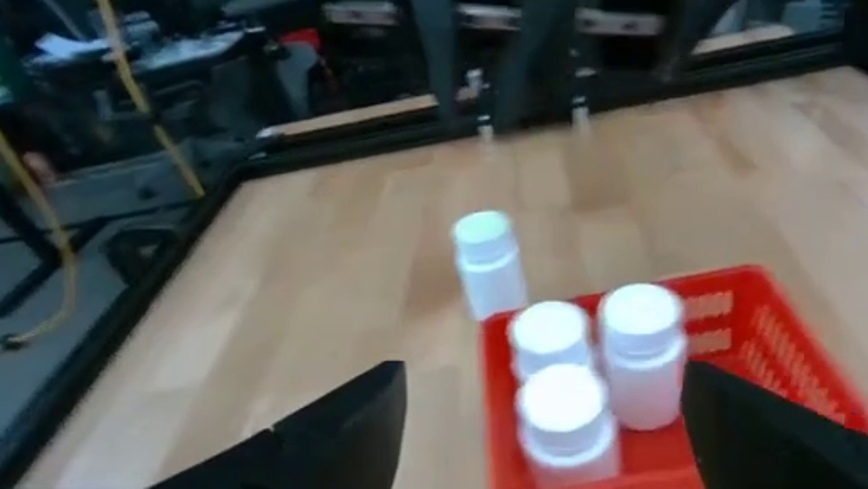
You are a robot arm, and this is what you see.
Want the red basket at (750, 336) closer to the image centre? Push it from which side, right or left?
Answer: right
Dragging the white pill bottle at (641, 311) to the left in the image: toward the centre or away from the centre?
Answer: toward the centre
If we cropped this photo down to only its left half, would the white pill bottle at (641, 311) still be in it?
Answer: no
